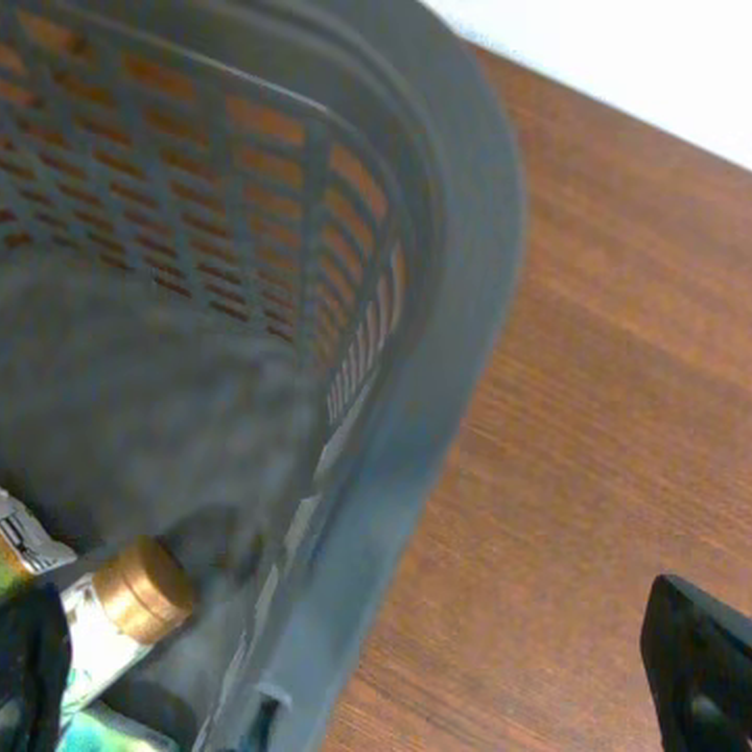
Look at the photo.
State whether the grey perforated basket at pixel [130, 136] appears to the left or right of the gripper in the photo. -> Left.
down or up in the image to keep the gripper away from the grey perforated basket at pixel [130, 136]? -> Down.
